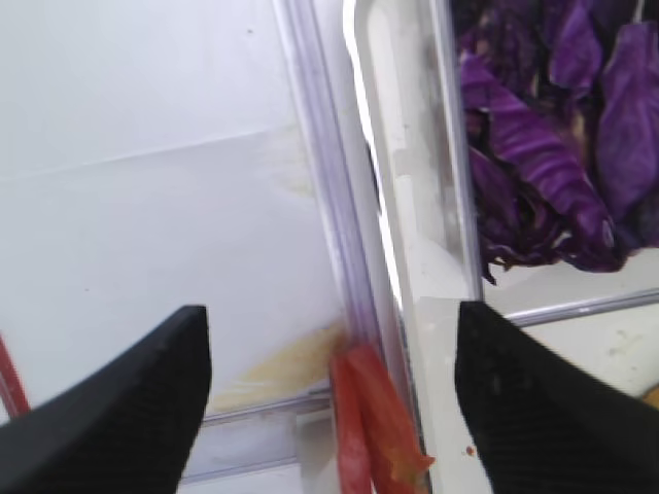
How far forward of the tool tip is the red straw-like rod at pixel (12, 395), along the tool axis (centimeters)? 9.1 centimeters
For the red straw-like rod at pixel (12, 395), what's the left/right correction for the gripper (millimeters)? 148 millimeters to the left
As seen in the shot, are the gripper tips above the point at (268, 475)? yes
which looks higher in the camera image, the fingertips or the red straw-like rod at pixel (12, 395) the fingertips
